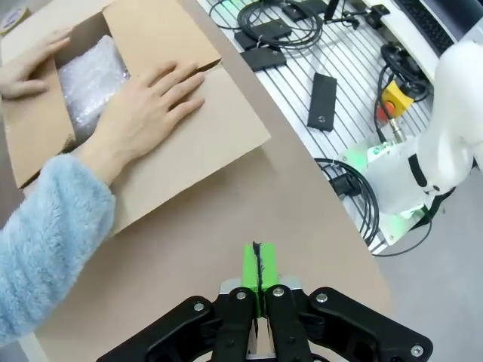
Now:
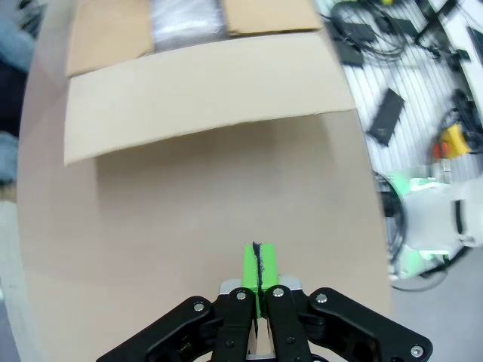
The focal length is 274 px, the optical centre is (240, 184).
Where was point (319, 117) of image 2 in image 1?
hidden
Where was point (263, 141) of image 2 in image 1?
[208, 178]
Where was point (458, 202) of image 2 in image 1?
[414, 157]
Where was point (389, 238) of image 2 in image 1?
[364, 214]
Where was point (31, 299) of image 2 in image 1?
out of view
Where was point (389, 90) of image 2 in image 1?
[316, 75]
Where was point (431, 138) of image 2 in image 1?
[374, 103]
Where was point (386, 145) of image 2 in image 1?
[331, 128]
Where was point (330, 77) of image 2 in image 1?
[240, 104]
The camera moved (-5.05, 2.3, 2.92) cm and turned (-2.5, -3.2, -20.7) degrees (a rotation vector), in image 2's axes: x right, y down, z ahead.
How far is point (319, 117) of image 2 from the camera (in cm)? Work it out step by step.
Match in image 1: hidden, so can't triangulate
Estimated depth ~ 40.7 cm
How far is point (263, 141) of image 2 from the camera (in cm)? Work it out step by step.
Match in image 1: (208, 178)
Lens distortion: small
Without the rotation = (208, 178) rotated by (2.5, 3.2, 20.7) degrees = (229, 158)
Parallax in x = 229 - 263 = -34 px
Pixels from centre = 229 - 240 = -11 px
Depth = (focal length * move right - pixels from centre * move ahead) / parallax = (274 * (-5.05) - (-11) * 2.92) / (-34) = (-1383.7 - (-32.12)) / (-34) = -1351.58 / (-34) = 39.8 cm
